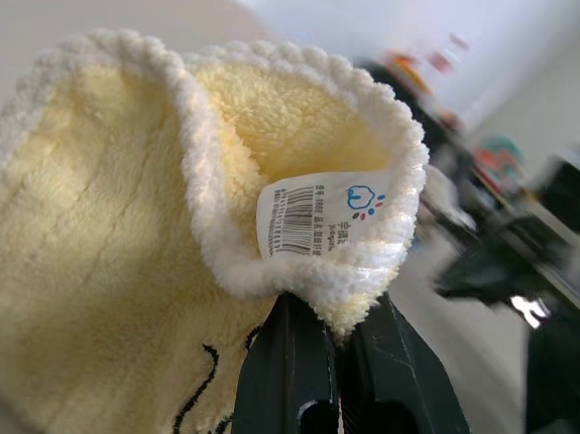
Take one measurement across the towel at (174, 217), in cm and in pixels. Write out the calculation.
Real span ≈ 14.1 cm
Edge pixels: (14, 410), (316, 48)
Span in the image = √((316 - 14)² + (410 - 48)²) = 471 px
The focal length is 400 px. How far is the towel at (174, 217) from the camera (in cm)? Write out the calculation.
Distance from the camera = focal length · real span / span in the image = 400 · 14.1 / 471 = 12.0 cm
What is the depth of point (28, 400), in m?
0.122
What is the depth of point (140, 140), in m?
0.111
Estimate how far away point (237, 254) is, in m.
0.089
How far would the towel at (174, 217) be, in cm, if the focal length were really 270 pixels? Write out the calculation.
Distance from the camera = focal length · real span / span in the image = 270 · 14.1 / 471 = 8.1 cm
